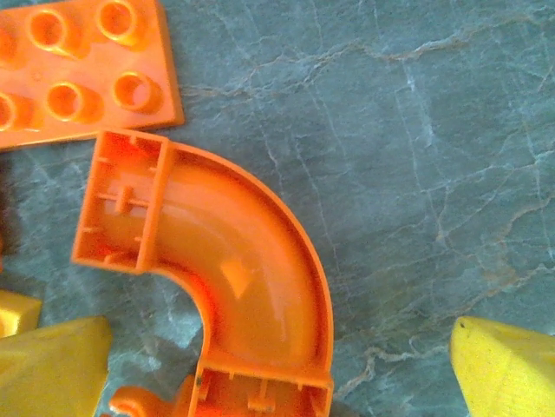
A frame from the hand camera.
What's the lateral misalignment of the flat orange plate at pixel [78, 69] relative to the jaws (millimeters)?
51 mm to the left
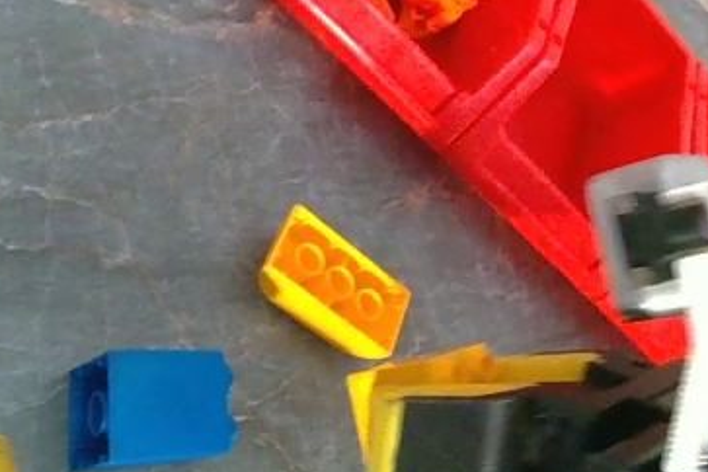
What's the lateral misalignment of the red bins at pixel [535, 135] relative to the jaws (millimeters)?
89 mm to the right
